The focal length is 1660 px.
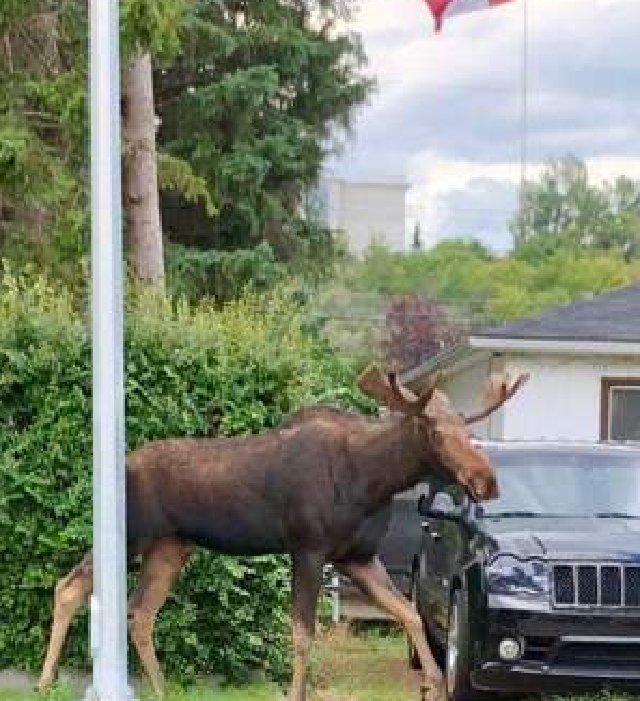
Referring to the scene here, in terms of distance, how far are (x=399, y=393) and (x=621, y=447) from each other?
311 centimetres

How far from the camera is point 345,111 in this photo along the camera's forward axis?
3162 centimetres

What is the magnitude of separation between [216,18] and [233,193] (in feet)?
11.4

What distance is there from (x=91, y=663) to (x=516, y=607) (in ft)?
8.88

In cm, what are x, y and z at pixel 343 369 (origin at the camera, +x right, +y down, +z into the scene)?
(21, 18, 1524)

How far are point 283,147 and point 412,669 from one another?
1748 centimetres

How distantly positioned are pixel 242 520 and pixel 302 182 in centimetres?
2099

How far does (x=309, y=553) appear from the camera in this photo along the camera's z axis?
1023 cm

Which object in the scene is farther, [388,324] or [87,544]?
[388,324]

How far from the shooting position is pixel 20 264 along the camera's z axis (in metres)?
19.5

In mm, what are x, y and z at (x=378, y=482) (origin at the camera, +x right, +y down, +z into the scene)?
(356, 808, 10263)

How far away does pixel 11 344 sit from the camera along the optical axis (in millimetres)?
11469

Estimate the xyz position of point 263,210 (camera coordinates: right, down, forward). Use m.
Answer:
(-1.02, -2.56, 30.25)

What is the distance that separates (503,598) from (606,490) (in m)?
1.99

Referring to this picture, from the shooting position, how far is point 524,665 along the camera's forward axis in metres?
10.5

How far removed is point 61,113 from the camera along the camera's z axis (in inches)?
745

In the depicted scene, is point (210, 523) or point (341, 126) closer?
point (210, 523)

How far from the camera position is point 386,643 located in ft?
50.1

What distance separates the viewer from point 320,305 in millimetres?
41937

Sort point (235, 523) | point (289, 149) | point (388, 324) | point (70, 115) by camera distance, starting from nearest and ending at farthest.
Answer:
point (235, 523), point (70, 115), point (289, 149), point (388, 324)

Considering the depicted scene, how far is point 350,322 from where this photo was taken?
59824 mm

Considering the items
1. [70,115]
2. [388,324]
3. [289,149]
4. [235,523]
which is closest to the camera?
[235,523]
